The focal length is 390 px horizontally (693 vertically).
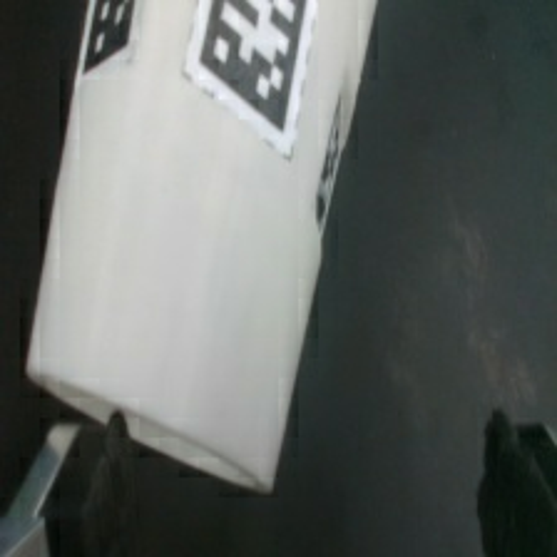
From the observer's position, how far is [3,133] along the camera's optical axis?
6.41 inches

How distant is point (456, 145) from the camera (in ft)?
0.535

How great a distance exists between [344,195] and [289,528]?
75 mm

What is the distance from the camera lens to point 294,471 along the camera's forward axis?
0.123m

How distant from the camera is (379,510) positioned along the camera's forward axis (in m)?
0.120

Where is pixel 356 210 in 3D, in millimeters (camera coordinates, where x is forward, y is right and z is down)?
(153, 29, -14)

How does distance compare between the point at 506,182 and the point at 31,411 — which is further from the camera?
the point at 506,182

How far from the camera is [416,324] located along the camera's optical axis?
0.454 ft

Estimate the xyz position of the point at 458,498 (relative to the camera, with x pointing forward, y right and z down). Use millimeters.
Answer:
(121, 54, 39)

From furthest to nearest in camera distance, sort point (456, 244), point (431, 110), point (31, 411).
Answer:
point (431, 110), point (456, 244), point (31, 411)

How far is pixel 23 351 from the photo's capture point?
0.439 ft

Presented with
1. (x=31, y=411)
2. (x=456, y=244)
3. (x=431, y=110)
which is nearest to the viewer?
(x=31, y=411)

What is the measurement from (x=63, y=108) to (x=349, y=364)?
0.133m

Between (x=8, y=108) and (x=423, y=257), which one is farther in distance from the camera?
(x=8, y=108)

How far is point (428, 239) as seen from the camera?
0.490 feet

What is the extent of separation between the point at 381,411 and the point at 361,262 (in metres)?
0.033

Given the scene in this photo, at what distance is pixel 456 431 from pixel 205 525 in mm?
81

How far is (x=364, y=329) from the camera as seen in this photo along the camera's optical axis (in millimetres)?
138

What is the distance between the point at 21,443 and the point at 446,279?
14.7 cm

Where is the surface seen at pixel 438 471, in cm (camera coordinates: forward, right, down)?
(12.3, 4.9, 3.5)

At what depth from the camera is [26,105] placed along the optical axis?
16.8 centimetres
